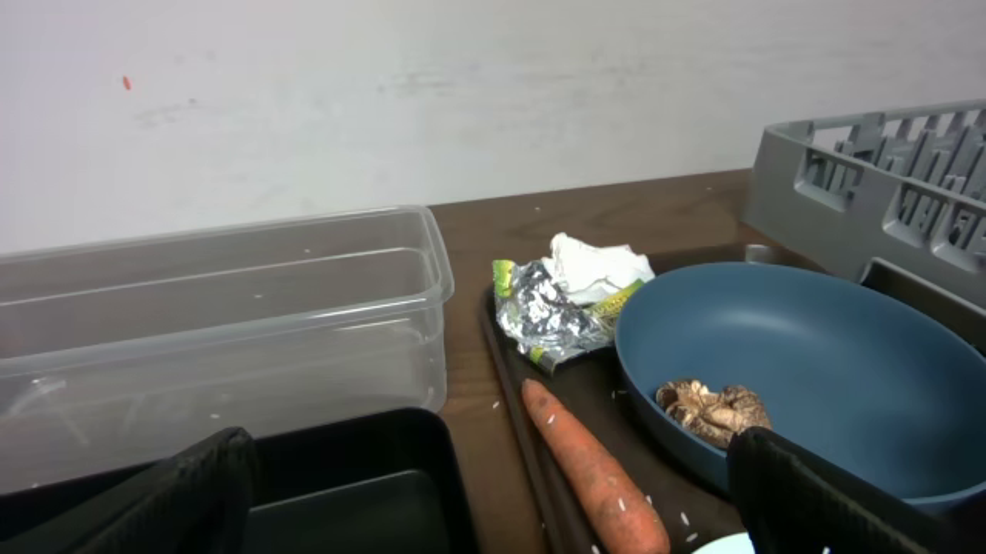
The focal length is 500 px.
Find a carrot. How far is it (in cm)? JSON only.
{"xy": [627, 525], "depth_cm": 22.4}
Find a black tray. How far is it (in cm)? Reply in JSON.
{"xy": [361, 493], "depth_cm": 27.1}
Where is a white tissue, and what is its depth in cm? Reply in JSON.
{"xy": [593, 271], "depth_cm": 41.8}
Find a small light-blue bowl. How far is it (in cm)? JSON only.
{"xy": [865, 376], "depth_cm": 32.4}
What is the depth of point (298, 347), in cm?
25.9
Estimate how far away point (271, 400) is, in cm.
27.4
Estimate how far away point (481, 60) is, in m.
0.55
